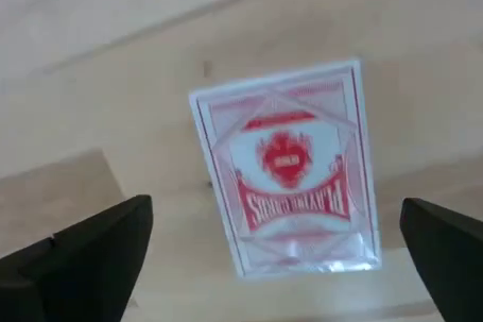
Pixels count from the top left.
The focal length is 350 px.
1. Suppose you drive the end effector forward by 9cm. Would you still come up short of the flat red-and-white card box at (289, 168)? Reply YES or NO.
NO
